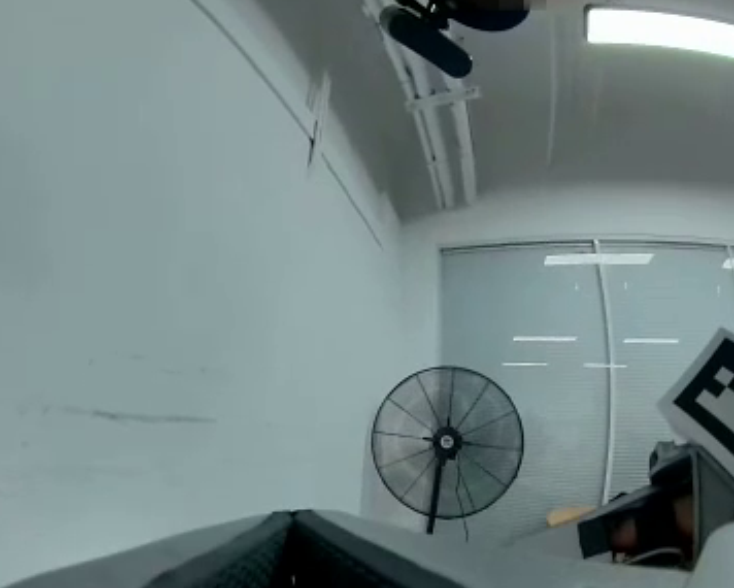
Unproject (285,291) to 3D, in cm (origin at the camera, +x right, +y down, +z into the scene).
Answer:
(-25.0, -1.1, 95.4)

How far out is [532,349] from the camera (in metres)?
1.940

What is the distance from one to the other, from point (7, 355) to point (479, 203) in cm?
270.1

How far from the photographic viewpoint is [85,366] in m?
0.359

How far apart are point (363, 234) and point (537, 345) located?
1273mm

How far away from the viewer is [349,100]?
183.6cm

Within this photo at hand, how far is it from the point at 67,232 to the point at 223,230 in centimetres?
38.3

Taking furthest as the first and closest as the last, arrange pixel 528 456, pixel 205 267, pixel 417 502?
pixel 528 456, pixel 417 502, pixel 205 267

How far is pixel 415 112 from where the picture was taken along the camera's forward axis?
1733mm

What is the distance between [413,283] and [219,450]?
1902 millimetres

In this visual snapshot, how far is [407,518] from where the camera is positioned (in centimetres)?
160.5

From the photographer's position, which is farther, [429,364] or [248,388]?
[429,364]

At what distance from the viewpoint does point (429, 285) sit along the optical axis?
2.292 metres

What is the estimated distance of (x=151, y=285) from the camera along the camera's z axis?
508 millimetres

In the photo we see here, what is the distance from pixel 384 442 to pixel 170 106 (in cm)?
165.0

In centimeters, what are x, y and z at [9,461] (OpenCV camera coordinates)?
(-48.6, 21.2, 20.8)

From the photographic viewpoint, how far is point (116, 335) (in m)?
0.423

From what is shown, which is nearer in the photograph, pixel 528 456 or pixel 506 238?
pixel 528 456

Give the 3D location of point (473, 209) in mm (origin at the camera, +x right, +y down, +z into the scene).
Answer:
(811, -647, 2454)

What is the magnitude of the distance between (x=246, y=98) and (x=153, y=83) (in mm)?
352

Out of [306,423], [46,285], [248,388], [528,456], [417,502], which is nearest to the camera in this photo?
[46,285]

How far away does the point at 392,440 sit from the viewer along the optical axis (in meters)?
1.555
